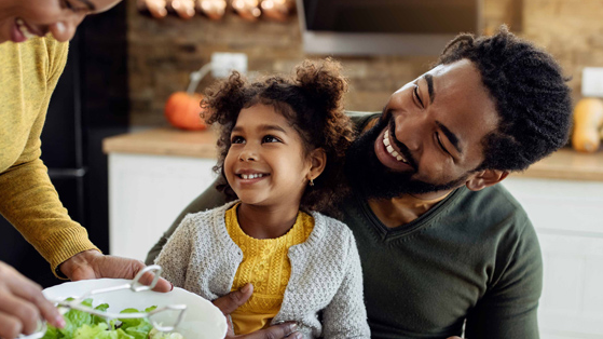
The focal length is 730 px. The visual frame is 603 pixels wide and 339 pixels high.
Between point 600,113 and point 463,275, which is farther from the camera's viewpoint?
point 600,113

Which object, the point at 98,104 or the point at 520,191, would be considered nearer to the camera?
the point at 520,191

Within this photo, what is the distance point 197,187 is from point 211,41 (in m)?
0.84

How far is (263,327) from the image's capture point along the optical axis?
1.26 m

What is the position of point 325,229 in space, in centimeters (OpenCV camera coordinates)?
(4, 11, 136)

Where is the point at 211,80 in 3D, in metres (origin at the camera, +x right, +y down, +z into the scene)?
(-0.40, -0.39, 3.21)

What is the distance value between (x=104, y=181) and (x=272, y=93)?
1739 mm

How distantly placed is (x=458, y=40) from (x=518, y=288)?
51 centimetres

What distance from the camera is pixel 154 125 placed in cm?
331

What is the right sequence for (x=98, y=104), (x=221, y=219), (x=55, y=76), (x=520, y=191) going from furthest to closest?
(x=98, y=104) > (x=520, y=191) > (x=221, y=219) > (x=55, y=76)

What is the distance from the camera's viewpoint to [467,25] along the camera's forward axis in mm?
2761

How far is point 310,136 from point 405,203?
9.2 inches

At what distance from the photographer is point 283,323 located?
1.25 meters

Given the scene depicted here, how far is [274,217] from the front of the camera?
4.54 feet

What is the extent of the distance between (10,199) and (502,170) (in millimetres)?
886

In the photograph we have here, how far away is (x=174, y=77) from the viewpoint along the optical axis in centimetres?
326

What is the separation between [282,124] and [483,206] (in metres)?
0.43

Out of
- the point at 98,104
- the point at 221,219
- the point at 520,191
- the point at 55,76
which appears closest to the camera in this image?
the point at 55,76

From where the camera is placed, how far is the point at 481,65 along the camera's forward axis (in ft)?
4.40

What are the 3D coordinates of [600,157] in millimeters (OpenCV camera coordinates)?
(1014, -43, 2542)

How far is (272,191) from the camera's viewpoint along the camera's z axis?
1316mm

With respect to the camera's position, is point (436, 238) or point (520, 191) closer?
point (436, 238)

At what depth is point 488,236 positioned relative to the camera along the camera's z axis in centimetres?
139
